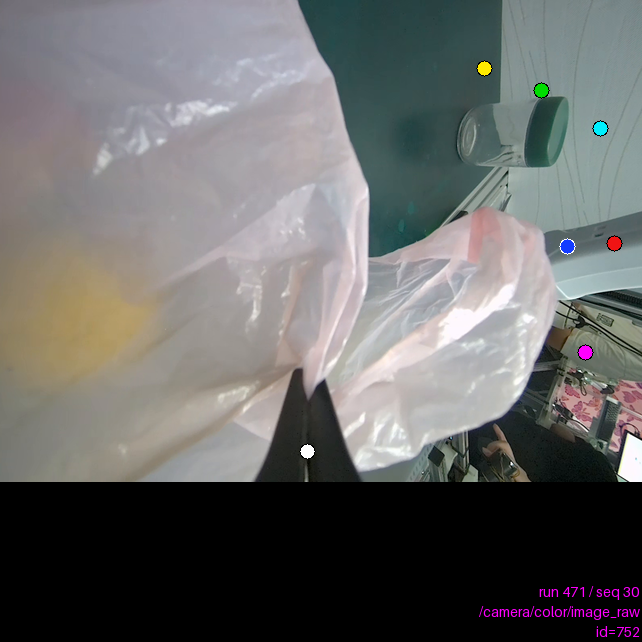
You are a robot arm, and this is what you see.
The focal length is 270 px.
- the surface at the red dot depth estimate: 26.4 centimeters
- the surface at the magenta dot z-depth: 110.1 centimeters
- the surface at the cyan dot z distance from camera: 47.2 centimeters
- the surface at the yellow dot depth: 43.7 centimeters
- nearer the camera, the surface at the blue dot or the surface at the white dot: The surface at the white dot
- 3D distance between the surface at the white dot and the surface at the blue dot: 35.3 centimeters
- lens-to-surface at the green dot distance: 49.2 centimeters
